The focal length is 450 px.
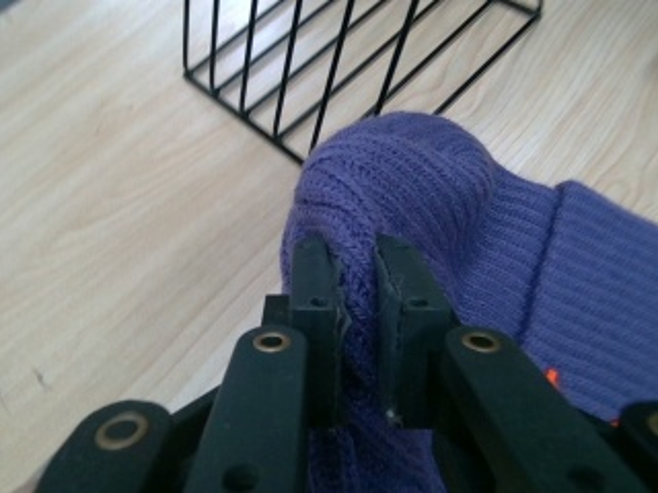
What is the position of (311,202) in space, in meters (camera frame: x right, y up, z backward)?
(-0.005, 0.013, -0.128)

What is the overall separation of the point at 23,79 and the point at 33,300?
0.191m

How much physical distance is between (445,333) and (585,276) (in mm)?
158

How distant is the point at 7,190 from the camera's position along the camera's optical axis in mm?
279

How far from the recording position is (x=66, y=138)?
29.4cm

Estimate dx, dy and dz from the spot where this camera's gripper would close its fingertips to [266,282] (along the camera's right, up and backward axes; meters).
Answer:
(-0.038, -0.013, -0.126)

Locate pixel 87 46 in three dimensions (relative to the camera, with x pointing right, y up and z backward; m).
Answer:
(-0.189, 0.157, -0.334)

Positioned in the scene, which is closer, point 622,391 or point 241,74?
point 622,391

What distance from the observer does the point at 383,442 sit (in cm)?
9.6

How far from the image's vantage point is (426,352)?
0.261 feet

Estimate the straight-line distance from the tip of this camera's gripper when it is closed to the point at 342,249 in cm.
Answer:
0.8

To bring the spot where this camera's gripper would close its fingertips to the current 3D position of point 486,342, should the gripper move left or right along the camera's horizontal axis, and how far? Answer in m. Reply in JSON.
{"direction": "right", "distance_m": 0.021}

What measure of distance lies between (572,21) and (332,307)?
1.053 ft

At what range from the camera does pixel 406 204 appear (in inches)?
5.21

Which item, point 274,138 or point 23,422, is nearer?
point 23,422

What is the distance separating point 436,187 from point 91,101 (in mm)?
276

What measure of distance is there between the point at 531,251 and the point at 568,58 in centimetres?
16.1

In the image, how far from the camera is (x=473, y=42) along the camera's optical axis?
302 millimetres

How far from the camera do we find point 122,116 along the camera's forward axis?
29.9cm

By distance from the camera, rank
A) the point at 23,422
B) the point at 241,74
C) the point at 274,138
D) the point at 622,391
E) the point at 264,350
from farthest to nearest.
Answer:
the point at 241,74, the point at 274,138, the point at 23,422, the point at 622,391, the point at 264,350

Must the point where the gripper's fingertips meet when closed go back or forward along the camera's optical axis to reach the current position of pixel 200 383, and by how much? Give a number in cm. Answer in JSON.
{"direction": "forward", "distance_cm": 10.6}

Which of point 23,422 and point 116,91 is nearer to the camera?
point 23,422

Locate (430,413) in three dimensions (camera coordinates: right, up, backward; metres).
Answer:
(0.018, -0.030, -0.082)

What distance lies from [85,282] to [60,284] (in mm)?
15

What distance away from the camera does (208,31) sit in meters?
0.328

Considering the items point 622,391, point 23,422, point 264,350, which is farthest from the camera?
point 23,422

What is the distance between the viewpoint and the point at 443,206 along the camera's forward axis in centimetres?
14.6
